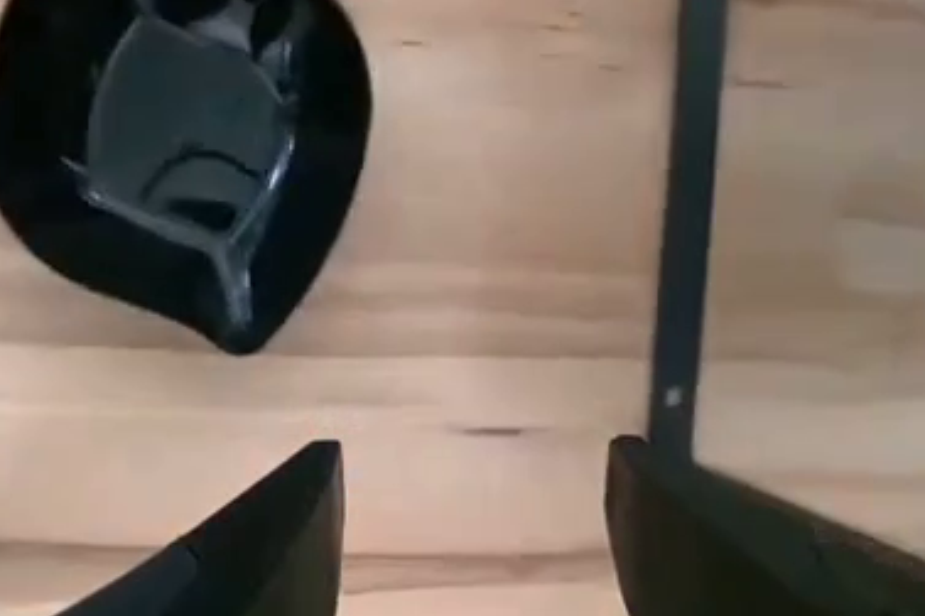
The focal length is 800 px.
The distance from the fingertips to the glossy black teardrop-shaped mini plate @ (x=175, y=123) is one hundred twelve millimetres.
